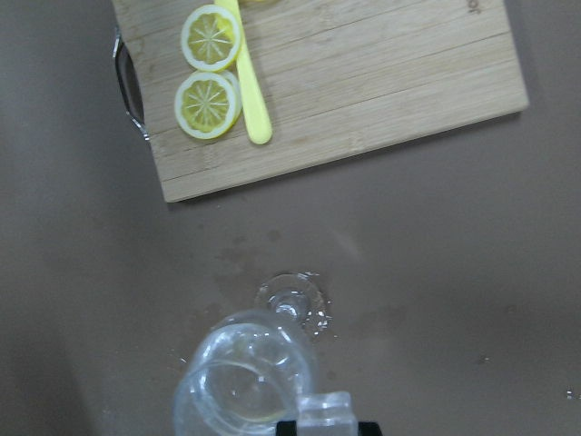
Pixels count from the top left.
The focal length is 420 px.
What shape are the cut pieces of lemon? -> The lemon slices are round.
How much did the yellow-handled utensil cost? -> The photo can't show what it cost.
Between the spot @ (326, 409) and the spot at pixel (407, 51), how much farther out is the latter in m? No need to be exact. -> The spot at pixel (407, 51) is farther by 0.20 metres.
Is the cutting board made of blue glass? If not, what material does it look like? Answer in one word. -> Wood
